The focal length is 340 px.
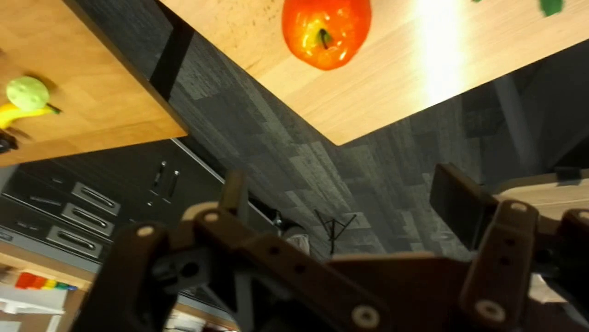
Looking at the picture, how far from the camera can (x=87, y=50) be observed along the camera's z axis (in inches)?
23.91

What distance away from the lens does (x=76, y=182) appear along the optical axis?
130.2cm

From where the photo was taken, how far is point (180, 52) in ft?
3.03

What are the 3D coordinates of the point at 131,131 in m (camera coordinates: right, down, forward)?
(-0.379, -0.084, 0.782)

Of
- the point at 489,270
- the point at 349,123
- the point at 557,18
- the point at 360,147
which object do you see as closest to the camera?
the point at 489,270

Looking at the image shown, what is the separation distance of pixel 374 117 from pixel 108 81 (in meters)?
0.53

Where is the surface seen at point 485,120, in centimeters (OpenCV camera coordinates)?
(80.5, -20.2, 143.0)

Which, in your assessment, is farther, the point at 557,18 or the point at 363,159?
the point at 363,159

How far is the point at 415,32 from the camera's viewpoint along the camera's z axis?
34.4 centimetres

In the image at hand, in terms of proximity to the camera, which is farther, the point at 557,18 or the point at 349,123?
the point at 349,123

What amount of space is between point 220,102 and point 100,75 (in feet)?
2.93

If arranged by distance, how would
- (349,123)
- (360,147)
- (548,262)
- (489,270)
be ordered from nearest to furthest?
(489,270)
(548,262)
(349,123)
(360,147)

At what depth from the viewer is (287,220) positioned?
237.2 cm

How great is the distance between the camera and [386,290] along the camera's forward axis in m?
0.08

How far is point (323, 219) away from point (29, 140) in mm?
1737

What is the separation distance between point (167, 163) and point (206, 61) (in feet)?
1.83

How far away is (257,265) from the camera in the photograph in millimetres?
83

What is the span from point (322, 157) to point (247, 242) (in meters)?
1.69

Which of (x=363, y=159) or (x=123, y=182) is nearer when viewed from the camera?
(x=123, y=182)

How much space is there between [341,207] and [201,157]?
36.07 inches

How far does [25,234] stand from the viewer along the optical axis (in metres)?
1.12

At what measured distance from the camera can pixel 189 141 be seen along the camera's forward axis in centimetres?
177.9

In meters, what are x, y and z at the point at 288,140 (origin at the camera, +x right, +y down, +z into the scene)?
(-0.034, -0.138, 1.691)
